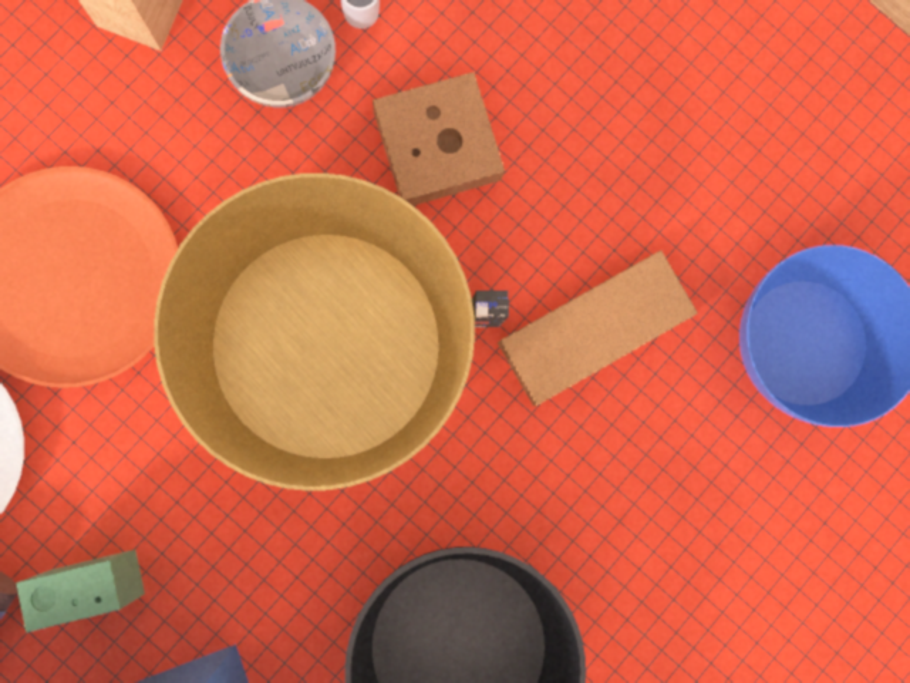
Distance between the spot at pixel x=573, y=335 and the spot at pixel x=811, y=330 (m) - 0.203 m
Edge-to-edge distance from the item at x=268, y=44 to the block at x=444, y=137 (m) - 0.040 m
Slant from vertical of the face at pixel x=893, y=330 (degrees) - 18°
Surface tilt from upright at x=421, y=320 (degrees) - 90°
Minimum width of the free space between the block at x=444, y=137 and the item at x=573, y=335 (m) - 0.116 m
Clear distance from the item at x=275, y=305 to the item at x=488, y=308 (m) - 0.010 m
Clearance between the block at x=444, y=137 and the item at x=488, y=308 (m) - 0.090 m
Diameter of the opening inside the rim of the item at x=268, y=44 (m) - 0.085 m
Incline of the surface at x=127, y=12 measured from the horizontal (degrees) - 90°
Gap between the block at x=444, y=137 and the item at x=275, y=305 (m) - 0.029 m
